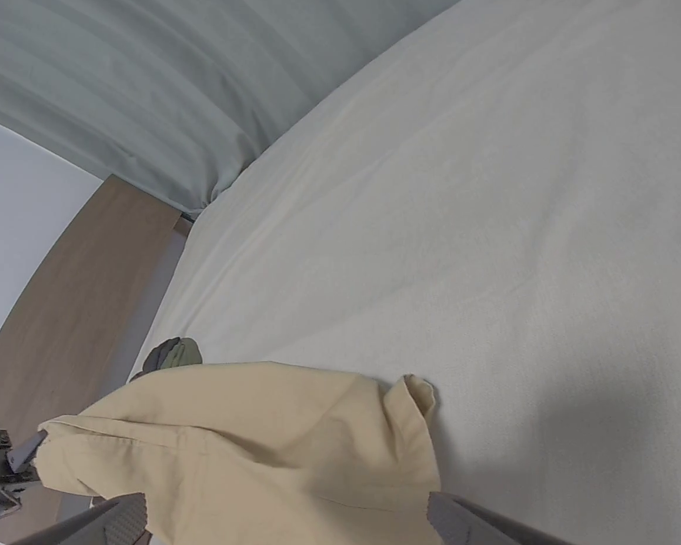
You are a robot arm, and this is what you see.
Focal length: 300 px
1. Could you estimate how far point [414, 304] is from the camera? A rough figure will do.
Roughly 27 centimetres.
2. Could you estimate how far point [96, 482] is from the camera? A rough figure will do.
Roughly 18 centimetres.
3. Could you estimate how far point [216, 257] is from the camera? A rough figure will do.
Roughly 79 centimetres.
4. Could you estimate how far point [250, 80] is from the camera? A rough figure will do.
Roughly 101 centimetres.
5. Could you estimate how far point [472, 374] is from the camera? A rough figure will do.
Roughly 20 centimetres.
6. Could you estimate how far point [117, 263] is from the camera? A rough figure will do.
Roughly 103 centimetres.
